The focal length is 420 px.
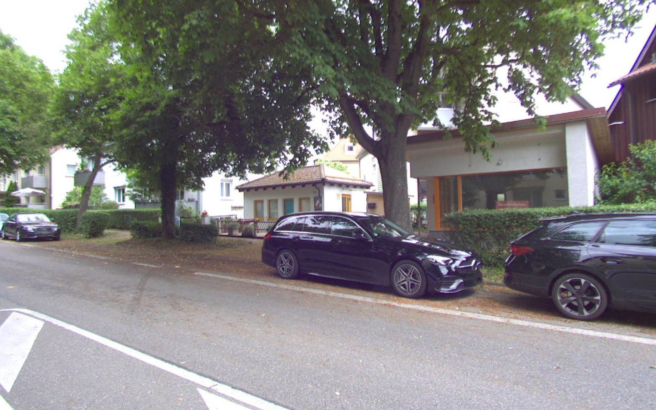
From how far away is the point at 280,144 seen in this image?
1386 cm

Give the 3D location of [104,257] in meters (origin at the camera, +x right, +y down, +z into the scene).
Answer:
(-7.10, 1.62, 12.90)

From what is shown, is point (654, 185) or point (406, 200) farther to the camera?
point (654, 185)

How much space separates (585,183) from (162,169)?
14939mm

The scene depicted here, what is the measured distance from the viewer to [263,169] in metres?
18.3

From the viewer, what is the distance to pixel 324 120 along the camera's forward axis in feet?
53.2

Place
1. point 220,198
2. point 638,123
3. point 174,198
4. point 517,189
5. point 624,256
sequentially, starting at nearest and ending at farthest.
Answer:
point 624,256, point 638,123, point 174,198, point 517,189, point 220,198

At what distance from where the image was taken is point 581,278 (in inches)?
225

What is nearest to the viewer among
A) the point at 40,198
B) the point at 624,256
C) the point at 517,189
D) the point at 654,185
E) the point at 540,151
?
the point at 624,256

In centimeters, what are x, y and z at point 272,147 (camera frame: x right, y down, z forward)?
(-232, -234, 1719)

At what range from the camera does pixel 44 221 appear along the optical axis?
2093cm

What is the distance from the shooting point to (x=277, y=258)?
910cm

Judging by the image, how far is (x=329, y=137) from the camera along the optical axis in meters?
16.3

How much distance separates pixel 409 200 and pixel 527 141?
5.61 m

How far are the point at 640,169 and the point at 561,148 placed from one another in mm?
2557

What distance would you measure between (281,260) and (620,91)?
1527cm

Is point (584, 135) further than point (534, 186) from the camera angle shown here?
No

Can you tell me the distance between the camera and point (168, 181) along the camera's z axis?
1687 centimetres

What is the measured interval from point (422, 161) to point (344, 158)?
3422 cm

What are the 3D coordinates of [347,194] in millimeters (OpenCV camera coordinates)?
(1068, -554, 23212)

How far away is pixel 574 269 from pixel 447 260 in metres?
1.79

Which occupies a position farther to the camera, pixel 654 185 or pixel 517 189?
pixel 517 189

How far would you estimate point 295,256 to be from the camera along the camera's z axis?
28.5 feet
